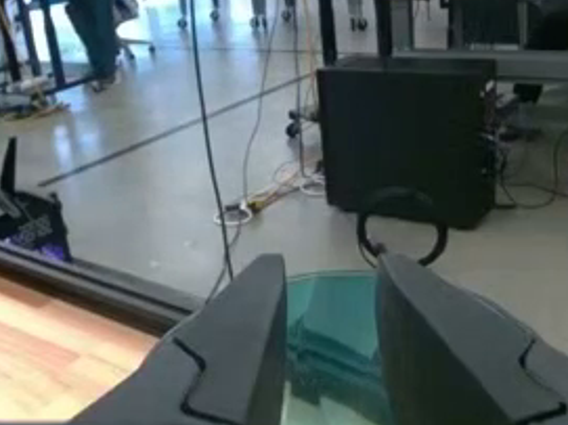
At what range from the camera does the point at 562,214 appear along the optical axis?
2574 millimetres

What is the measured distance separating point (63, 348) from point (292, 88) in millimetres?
3784

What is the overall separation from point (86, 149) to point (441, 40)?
1.919 meters

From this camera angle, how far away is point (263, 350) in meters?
0.075

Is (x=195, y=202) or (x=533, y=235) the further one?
(x=195, y=202)

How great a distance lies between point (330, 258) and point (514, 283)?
60.5cm

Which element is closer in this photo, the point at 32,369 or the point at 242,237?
the point at 32,369

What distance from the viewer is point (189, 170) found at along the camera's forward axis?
123.91 inches

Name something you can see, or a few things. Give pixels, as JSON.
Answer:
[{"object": "tumbler", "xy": [334, 392]}]

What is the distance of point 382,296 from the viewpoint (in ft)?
0.349

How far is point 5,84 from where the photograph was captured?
4.166m

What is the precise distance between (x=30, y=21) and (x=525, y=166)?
294.8 cm

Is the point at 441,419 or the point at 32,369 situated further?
the point at 32,369

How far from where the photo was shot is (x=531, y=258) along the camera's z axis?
230.5cm

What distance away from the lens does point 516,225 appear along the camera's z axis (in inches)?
99.81

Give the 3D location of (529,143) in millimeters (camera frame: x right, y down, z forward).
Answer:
(1126, -320, 3108)

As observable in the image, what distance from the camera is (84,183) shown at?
3.116 metres

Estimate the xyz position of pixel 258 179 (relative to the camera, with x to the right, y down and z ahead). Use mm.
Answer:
(-114, -154, 3045)
